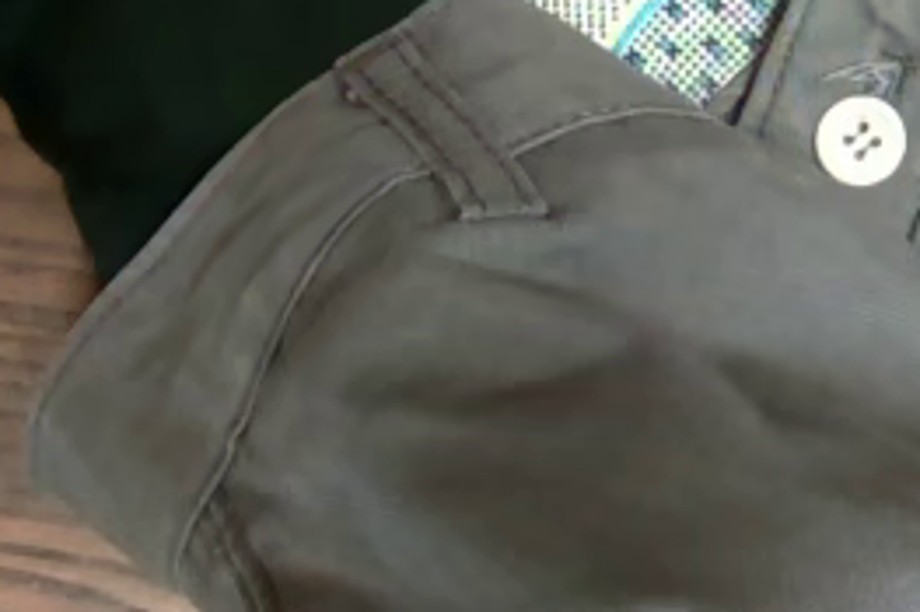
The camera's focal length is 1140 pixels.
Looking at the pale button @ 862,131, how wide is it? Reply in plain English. Probably around 1.6 cm.
